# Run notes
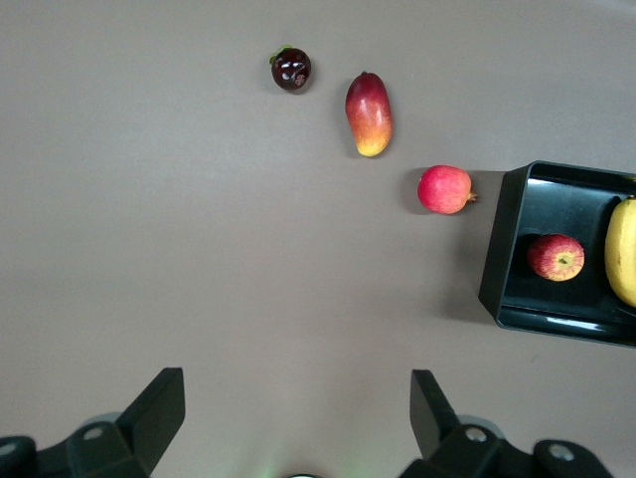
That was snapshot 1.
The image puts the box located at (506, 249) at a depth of 56.2 cm.
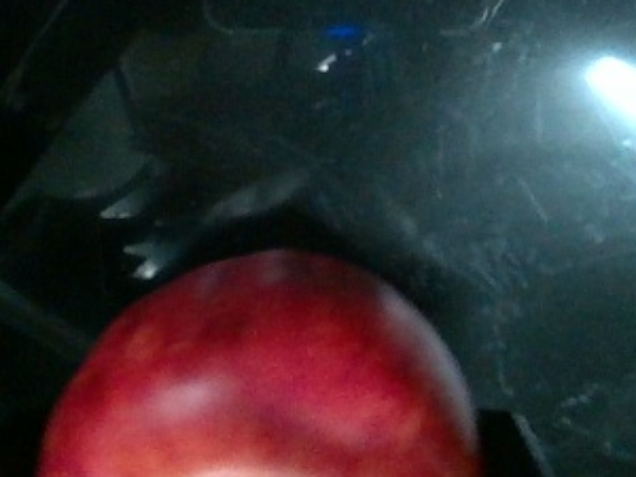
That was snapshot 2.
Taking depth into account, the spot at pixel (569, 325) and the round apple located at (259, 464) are 8.4 cm apart.
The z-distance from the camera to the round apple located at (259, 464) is 11.5 cm.
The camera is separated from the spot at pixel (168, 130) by 16.6 cm.
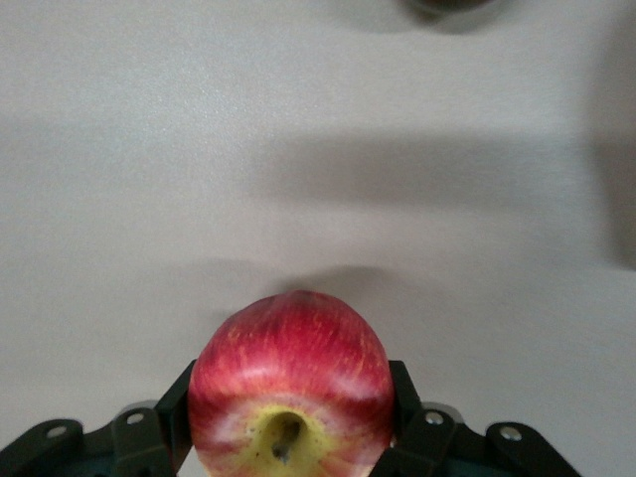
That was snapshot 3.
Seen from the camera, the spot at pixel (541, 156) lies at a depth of 17.0 cm.
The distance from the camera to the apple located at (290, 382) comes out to 11.2 cm.
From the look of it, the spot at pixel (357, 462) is 11.7 cm from the camera.
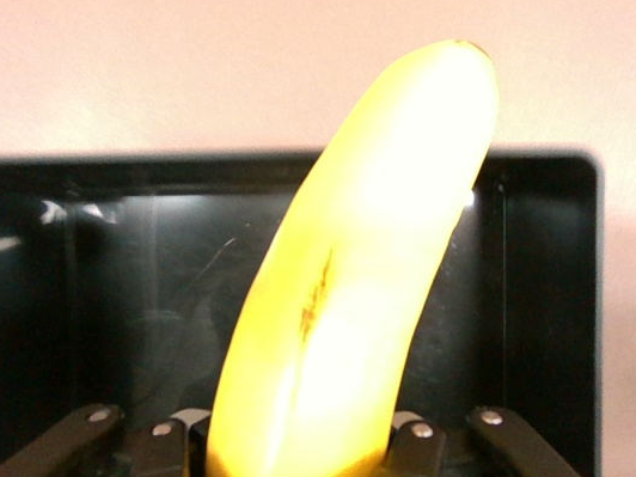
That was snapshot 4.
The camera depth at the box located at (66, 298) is 31.1 cm.
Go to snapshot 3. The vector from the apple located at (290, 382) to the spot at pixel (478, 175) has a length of 12.4 cm.
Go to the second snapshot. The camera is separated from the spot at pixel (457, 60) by 15.9 cm.
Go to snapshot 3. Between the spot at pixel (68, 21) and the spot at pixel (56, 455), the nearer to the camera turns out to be the spot at pixel (56, 455).
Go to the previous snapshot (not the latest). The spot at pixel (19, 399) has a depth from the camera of 21.9 cm.
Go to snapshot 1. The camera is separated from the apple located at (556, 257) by 57.2 cm.
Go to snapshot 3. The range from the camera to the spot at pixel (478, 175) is 17.4 cm.
